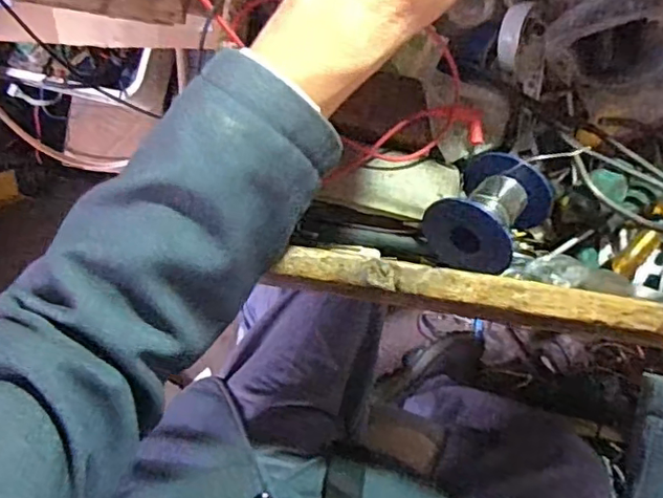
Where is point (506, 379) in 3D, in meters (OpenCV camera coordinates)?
(0.270, 0.204, 1.050)

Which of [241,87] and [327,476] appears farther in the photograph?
[327,476]

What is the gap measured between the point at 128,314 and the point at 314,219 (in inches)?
7.08

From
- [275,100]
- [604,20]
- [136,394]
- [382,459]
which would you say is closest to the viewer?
[275,100]

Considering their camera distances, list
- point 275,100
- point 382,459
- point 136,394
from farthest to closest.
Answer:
point 382,459, point 136,394, point 275,100

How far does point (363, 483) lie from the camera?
0.52 metres

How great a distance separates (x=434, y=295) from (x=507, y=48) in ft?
0.74

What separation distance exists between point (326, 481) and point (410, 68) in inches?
13.46

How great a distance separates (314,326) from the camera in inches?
23.53

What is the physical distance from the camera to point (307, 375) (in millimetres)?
580

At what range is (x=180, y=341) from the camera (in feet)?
1.04

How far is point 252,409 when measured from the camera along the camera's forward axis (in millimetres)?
543

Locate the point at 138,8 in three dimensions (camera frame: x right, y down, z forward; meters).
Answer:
(-0.162, -0.202, 0.481)

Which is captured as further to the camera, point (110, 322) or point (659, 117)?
point (659, 117)

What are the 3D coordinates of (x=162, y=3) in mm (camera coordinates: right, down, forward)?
(-138, -200, 468)

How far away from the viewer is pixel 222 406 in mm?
554

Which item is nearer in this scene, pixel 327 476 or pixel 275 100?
pixel 275 100

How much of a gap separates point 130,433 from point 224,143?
15.5 cm

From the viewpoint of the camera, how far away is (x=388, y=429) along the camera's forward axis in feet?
2.10

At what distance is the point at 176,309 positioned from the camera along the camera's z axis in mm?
310

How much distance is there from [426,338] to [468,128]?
2.256 feet

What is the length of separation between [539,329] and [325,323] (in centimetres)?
56.1

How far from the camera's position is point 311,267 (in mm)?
378
